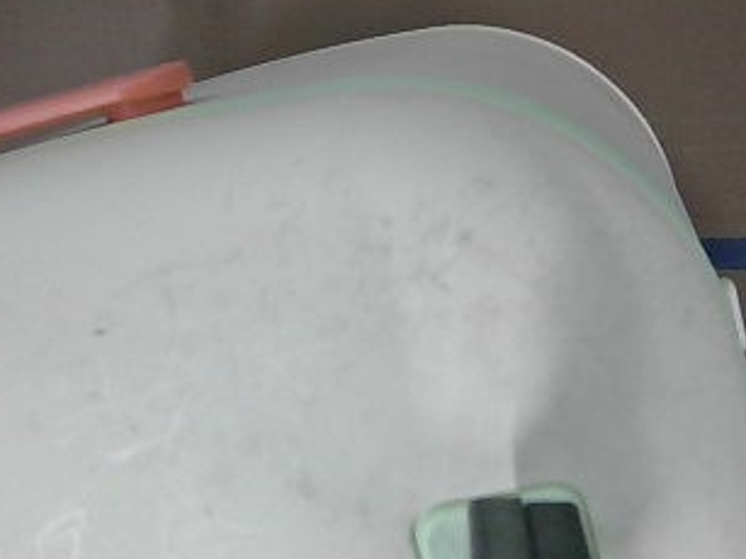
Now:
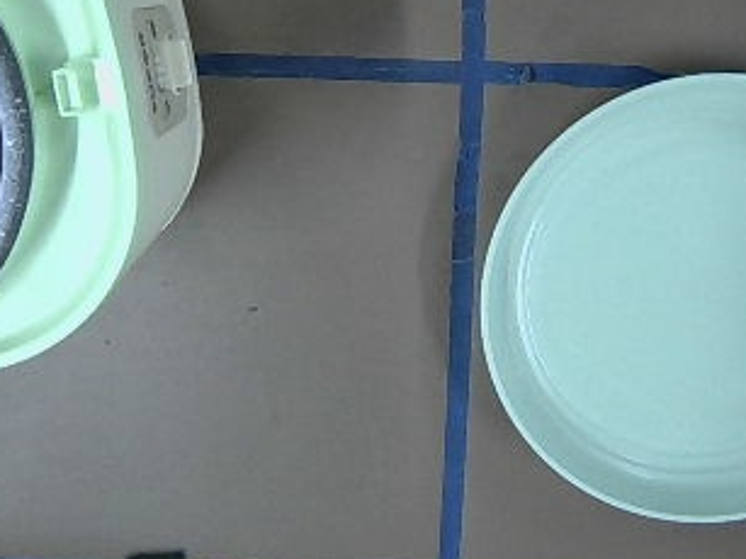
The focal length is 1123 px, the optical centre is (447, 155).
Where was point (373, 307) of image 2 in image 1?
out of view
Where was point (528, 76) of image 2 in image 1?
out of view
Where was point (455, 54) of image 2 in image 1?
out of view
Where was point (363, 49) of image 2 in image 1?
out of view
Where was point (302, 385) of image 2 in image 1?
out of view
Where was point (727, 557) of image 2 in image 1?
out of view
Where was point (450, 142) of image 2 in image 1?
out of view
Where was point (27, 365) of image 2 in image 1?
out of view
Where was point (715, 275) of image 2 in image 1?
out of view
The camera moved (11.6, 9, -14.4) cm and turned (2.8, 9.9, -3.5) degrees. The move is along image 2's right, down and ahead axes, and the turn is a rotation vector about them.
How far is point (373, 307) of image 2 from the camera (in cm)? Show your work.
In image 1: out of view, so can't triangulate
Depth ≈ 51.2 cm
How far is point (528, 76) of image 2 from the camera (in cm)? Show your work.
In image 1: out of view, so can't triangulate
Depth ≈ 49.4 cm
